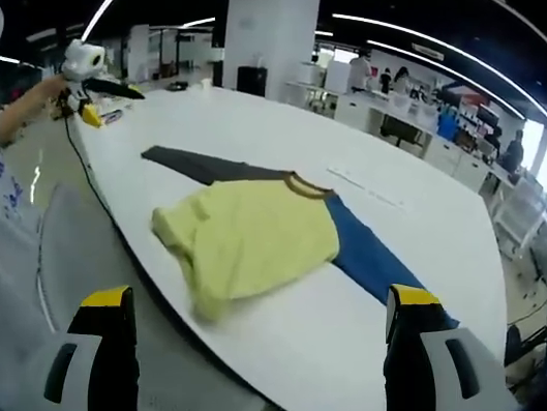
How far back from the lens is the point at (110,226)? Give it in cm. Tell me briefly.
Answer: Looks like 37.1 cm.
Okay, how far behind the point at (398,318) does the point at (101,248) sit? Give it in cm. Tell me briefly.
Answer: The point at (101,248) is 24.6 cm farther back.
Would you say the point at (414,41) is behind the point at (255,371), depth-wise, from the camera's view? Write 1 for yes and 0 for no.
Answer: 1
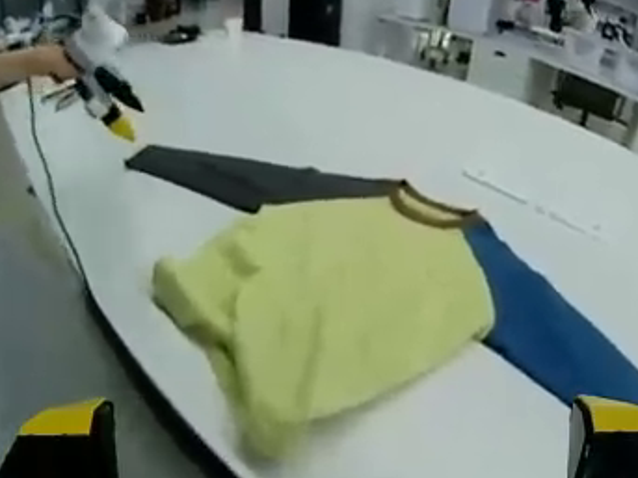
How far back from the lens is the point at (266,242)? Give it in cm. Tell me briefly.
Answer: Looks like 46.9 cm.
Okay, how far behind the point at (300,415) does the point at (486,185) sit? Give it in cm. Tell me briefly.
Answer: The point at (486,185) is 35.9 cm farther back.
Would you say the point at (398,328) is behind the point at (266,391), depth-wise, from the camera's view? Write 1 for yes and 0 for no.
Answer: 1
